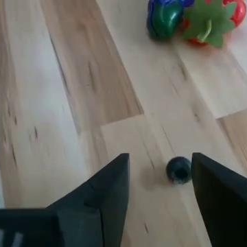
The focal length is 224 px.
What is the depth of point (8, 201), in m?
0.114
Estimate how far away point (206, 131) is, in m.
0.146
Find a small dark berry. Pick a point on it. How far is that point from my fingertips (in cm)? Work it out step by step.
Where the fingertips would meet: at (163, 162), depth ≈ 10.9 cm
Small dark berry: at (178, 170), depth ≈ 12.5 cm
Forward = object depth - fingertip depth = 12.5 - 10.9 = 1.6 cm
Right of the fingertips ≈ 1.0 cm
Down from the fingertips ≈ 0.7 cm
Total distance = sqrt(forward^2 + right^2 + down^2) = sqrt(1.6^2 + 1.0^2 + 0.7^2) = 2.0 cm
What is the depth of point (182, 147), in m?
0.139
